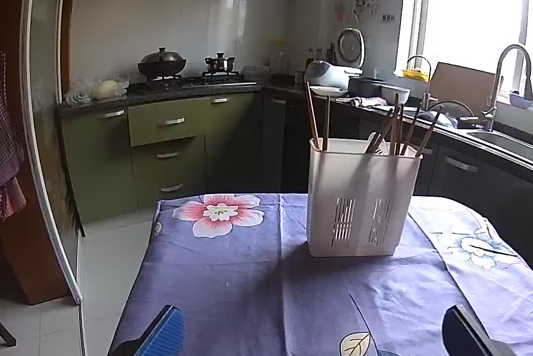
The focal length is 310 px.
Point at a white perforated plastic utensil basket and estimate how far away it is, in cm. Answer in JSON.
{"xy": [359, 195], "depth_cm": 40.2}
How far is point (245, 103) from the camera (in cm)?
183.8
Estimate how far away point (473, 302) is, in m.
0.378
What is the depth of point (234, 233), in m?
0.486
